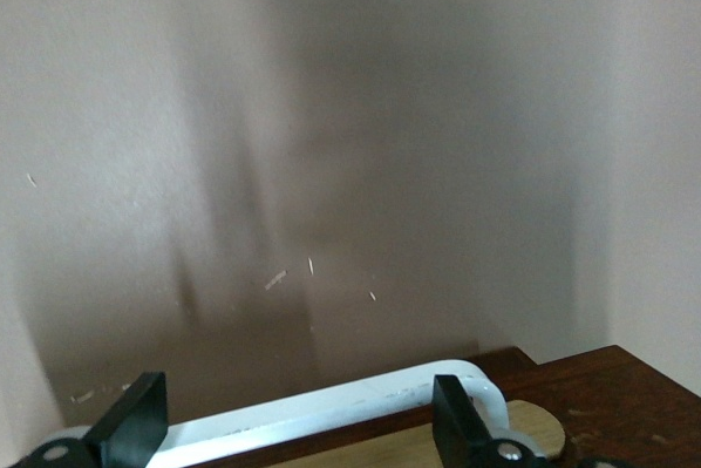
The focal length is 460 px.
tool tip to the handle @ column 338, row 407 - 1.6cm.
